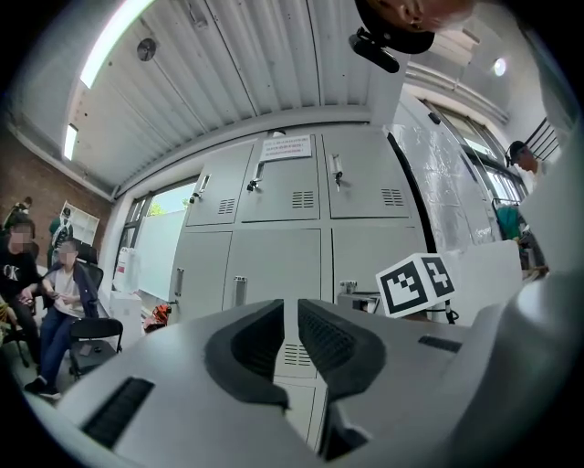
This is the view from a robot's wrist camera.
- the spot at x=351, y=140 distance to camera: 478 millimeters
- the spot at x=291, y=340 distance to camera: 303 millimeters
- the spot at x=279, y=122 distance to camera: 1197 millimeters
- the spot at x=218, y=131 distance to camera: 1346 millimeters
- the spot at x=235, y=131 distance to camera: 1271 millimeters
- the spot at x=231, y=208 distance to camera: 477 millimeters
